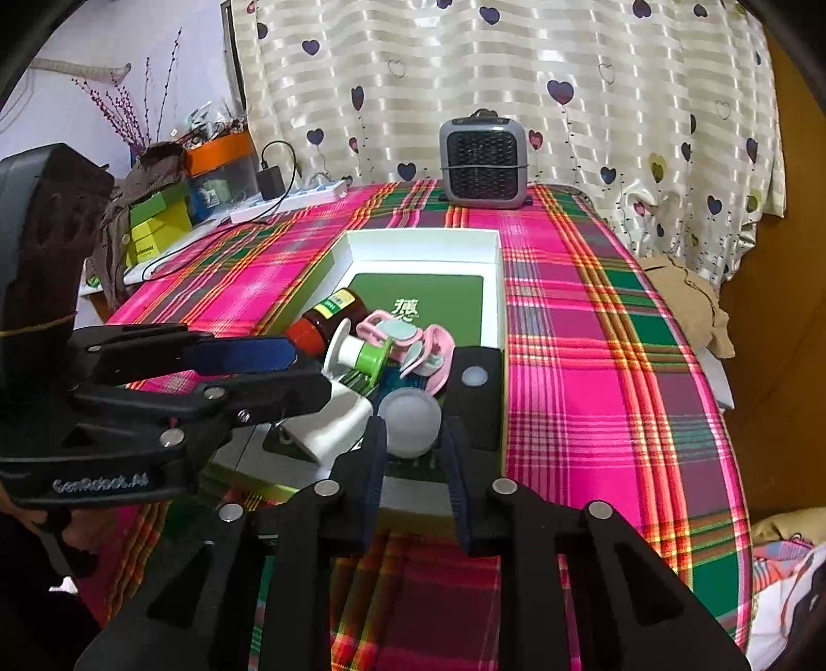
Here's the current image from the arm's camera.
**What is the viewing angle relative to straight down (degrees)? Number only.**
50

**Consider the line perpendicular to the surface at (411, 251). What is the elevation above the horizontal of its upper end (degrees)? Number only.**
6

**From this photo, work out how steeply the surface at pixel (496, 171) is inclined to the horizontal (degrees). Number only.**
85

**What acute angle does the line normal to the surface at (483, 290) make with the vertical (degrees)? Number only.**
1

